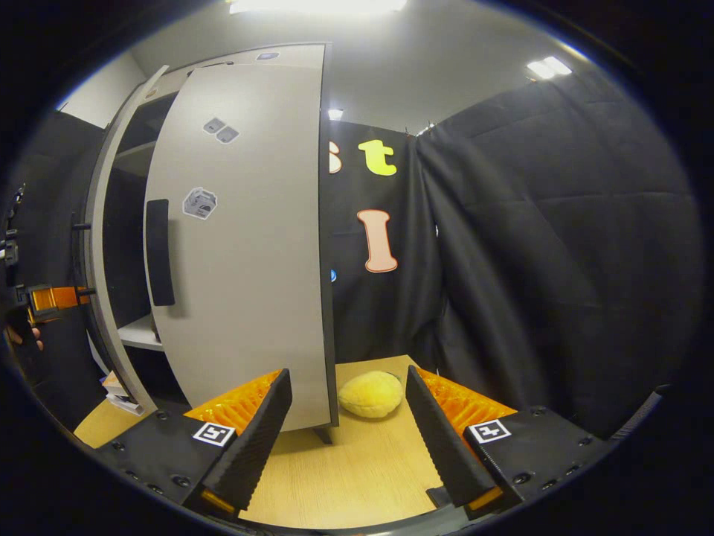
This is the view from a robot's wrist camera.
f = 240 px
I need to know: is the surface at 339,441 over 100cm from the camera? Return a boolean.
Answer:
False
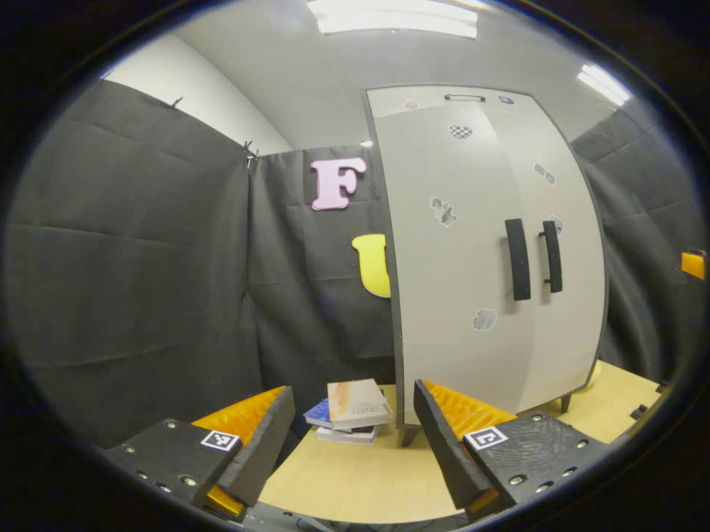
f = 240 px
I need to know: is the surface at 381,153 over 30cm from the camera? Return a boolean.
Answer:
True
